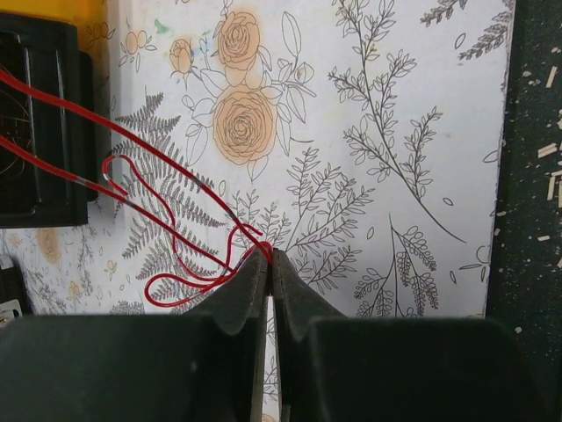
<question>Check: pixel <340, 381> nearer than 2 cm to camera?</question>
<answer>No.</answer>
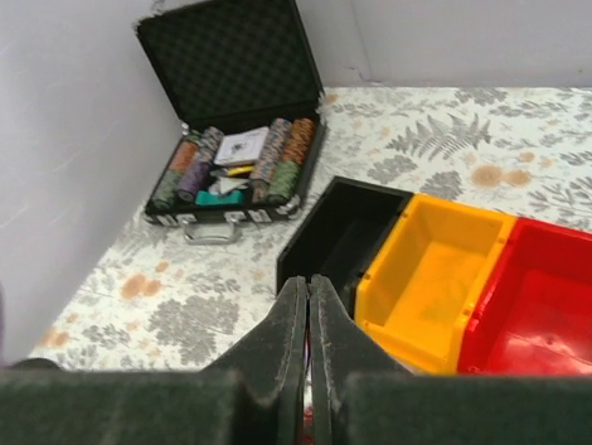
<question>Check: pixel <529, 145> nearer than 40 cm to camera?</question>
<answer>No.</answer>
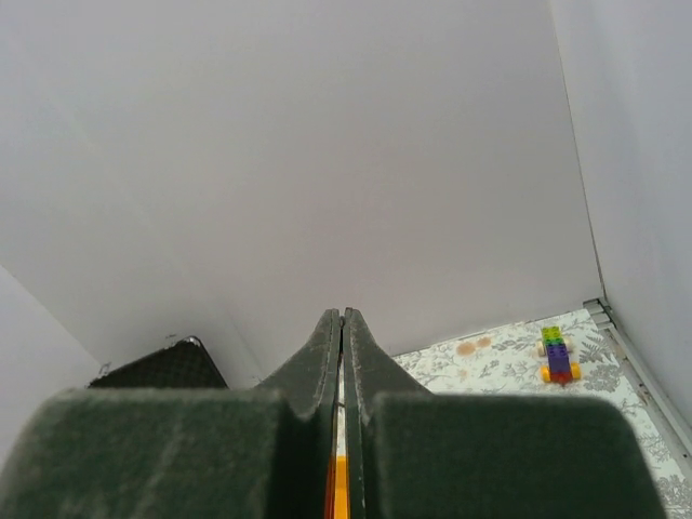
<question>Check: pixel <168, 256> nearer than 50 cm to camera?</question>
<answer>No.</answer>
